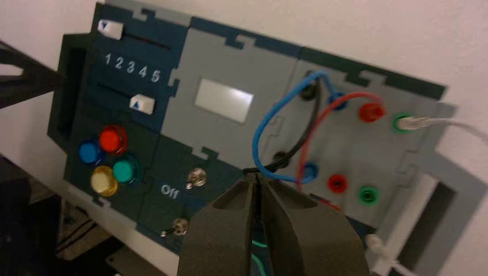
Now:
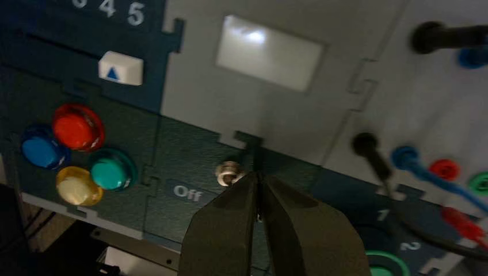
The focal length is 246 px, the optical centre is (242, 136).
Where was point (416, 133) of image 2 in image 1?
[314, 153]
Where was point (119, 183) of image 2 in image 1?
[128, 177]
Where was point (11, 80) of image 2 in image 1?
[86, 110]
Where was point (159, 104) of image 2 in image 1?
[160, 127]
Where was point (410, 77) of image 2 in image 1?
[303, 116]
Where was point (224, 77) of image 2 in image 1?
[197, 112]
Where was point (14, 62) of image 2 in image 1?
[90, 99]
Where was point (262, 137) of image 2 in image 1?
[218, 151]
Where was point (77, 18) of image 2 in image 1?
[127, 77]
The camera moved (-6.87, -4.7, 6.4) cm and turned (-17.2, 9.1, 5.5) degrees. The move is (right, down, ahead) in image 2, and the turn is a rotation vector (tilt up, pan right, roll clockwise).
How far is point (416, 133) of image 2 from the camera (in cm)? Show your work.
Match in image 1: (314, 153)
Lens distortion: small
With the camera's turn undone = (314, 153) rotated by (17.2, -9.1, -5.5) degrees = (272, 74)
Parallax in x = 272 - 416 = -144 px
Pixels from centre = 272 - 242 = 30 px
Depth = (focal length * move right - pixels from centre * move ahead) / parallax = (246 * (-6.87) - 30 * 6.4) / (-144) = (-1690.02 - 192) / (-144) = -1882.02 / (-144) = 13.1 cm
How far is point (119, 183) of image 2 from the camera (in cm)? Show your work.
Match in image 1: (128, 177)
Lens distortion: small
With the camera's turn undone = (128, 177) rotated by (17.2, -9.1, -5.5) degrees = (79, 117)
Parallax in y = 117 - 183 = -66 px
Pixels from centre = 117 - 136 = -19 px
Depth = (focal length * move down - pixels from centre * move ahead) / parallax = (246 * (-4.7) - (-19) * 6.4) / (-66) = (-1156.2 - (-121.6)) / (-66) = -1034.6 / (-66) = 15.7 cm
